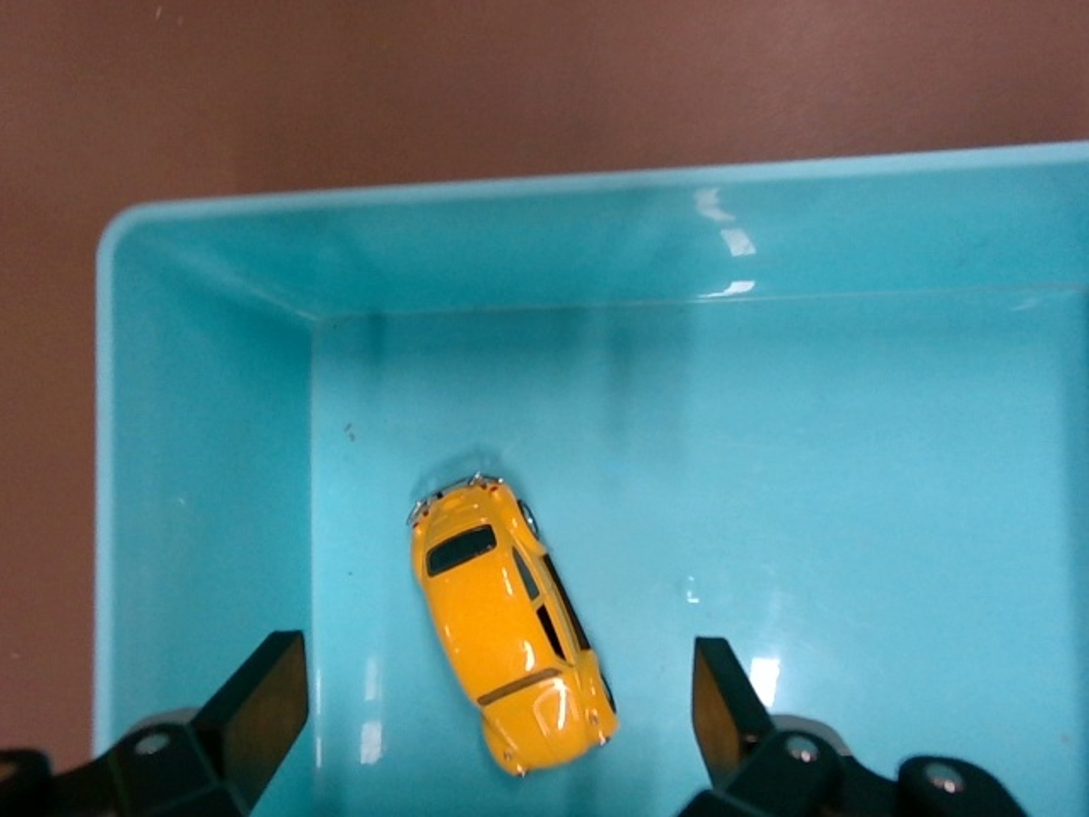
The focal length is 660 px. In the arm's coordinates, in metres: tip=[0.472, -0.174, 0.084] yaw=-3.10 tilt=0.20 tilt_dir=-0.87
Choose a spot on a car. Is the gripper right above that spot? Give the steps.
Car: at (513, 628)
Going straight down, the gripper lands at: (538, 592)
Error right in the image ≈ -0.008 m
Error up in the image ≈ -0.011 m
Image right, in the arm's axes = (cos(yaw), sin(yaw)) = (cos(-3.10), sin(-3.10)) = (-0.999, -0.042)
Image up, in the arm's axes = (-sin(yaw), cos(yaw)) = (0.042, -0.999)
Move = error right × image right + error up × image up = -0.008 × (-0.999, -0.042) + (-0.011) × (0.042, -0.999) = (0.008, 0.011) m
Goal = tip + move = (0.472, -0.174) + (0.008, 0.011) = (0.480, -0.163) m
Distance to move = √(0.008² + 0.011²) = 0.014 m
Lined up (within 0.02 m)? 0.014 < 0.02, so yes
